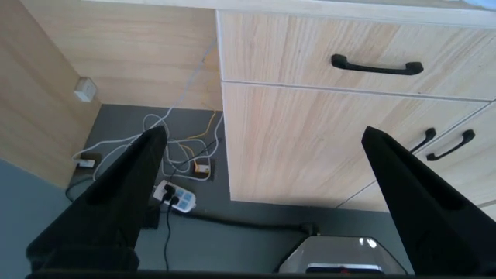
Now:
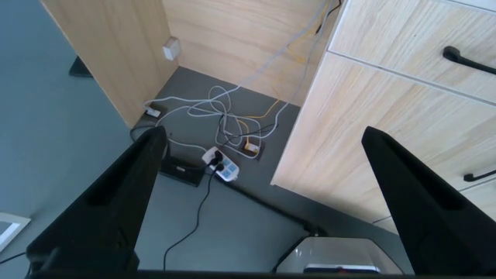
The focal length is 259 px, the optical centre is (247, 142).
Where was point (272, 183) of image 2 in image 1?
[231, 199]
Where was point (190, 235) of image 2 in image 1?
out of view
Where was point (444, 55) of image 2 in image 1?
[333, 64]
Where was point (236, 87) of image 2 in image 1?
[169, 110]
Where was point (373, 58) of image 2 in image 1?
[270, 78]
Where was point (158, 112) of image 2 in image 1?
[92, 161]
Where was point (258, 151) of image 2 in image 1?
[209, 170]
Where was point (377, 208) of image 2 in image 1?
[336, 195]
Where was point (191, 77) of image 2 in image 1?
[119, 112]
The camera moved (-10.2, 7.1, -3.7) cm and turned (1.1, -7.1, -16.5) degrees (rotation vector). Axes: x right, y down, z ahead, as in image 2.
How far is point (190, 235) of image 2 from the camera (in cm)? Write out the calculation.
Match in image 1: out of view, so can't triangulate
Estimated depth ≈ 99.5 cm
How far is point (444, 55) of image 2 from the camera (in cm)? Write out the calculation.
Match in image 1: (333, 64)
Lens distortion: small
Corrected for the turn = (333, 64) rotated by (-1.1, 7.1, 16.5) degrees = (389, 99)
Shift in x = 389 - 444 = -55 px
Pixels from centre = 389 - 247 = 142 px
Depth = (focal length * move right - pixels from centre * move ahead) / shift = (259 * (-10.2) - 142 * (-3.7)) / (-55) = (-2641.8 - (-525.4)) / (-55) = -2116.4 / (-55) = 38.5 cm
